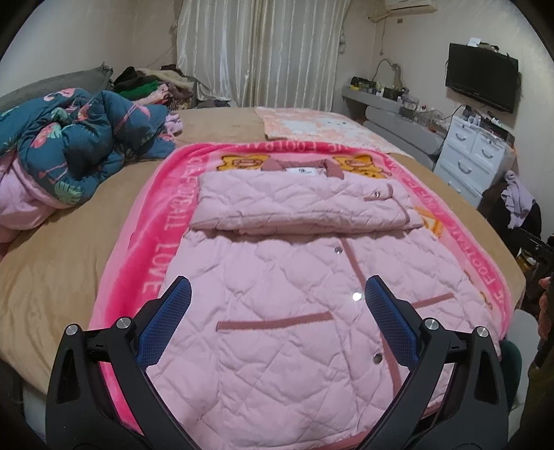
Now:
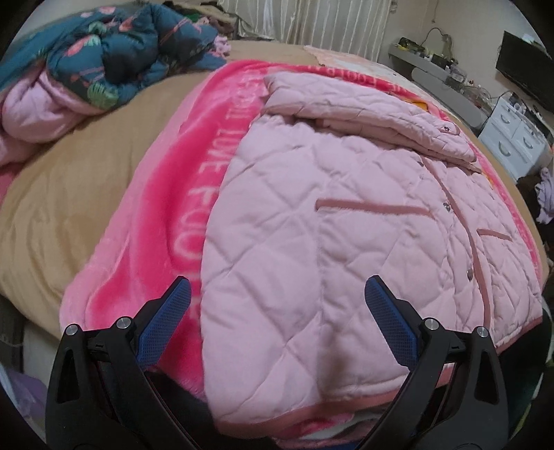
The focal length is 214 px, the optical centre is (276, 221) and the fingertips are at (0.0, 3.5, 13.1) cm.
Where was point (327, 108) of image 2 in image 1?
[239, 220]
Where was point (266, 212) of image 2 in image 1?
[181, 335]
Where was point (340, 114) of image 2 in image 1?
[251, 224]
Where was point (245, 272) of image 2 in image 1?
[170, 377]
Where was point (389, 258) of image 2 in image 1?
[270, 366]
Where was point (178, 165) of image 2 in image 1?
[126, 288]
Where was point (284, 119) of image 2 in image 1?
[206, 234]
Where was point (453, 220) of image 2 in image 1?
[360, 310]
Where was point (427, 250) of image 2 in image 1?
[310, 354]
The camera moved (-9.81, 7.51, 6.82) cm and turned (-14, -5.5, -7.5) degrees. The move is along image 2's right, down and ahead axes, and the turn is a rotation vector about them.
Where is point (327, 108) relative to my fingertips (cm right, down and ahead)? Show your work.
In image 1: (239, 220)
Lens distortion: too large to triangulate
Depth ≈ 28.3 cm
Right of the camera ≈ 7.7 cm
Down from the camera ≈ -16.8 cm
Offset = (right, down, depth) - fingertips = (7.7, -16.8, 28.3) - (0.0, 3.5, 13.1) = (7.7, -20.3, 15.2) cm
Between the fingers? no
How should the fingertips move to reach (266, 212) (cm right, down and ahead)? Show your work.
In image 1: (181, 335)
Lens distortion: too large to triangulate
Depth ≈ 18.1 cm
Right of the camera = (x - centre x) · depth / focal length = (266 - 276) · 18.1 / 214 = -0.8 cm
Down from the camera = (y - centre y) · depth / focal length = (212 - 221) · 18.1 / 214 = -0.8 cm
Offset = (right, down, depth) - fingertips = (-0.8, -0.8, 18.1) - (0.0, 3.5, 13.1) = (-0.8, -4.3, 5.0) cm
Between the fingers? no
